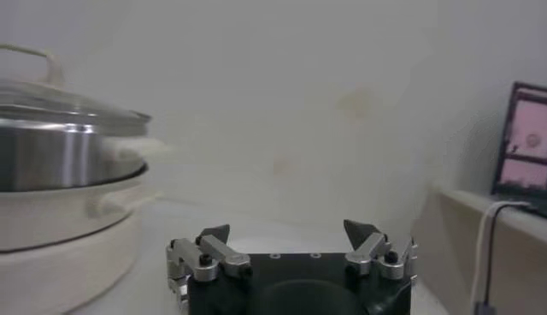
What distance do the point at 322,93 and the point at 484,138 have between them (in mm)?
411

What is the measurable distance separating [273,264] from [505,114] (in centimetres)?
69.3

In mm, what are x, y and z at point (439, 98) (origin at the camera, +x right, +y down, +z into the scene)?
(391, -154, 667)

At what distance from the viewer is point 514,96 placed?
60.3cm

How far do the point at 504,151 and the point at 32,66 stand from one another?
1.109m

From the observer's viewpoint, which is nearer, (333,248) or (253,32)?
(333,248)

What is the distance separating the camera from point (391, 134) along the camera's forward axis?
0.682m

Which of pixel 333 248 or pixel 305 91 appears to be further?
pixel 305 91

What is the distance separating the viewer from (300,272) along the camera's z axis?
15.1cm

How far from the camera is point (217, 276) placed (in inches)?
5.85

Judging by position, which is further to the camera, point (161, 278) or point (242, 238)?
point (242, 238)

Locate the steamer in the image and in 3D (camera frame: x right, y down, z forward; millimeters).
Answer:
(59,153), at (-201, -8, 259)

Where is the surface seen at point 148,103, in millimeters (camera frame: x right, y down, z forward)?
(-312, -146, 687)

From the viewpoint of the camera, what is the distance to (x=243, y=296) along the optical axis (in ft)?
0.435

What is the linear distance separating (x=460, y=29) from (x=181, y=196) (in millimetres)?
771

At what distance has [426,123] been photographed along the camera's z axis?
26.64 inches

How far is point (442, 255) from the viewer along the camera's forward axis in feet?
2.345

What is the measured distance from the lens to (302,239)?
0.611 metres
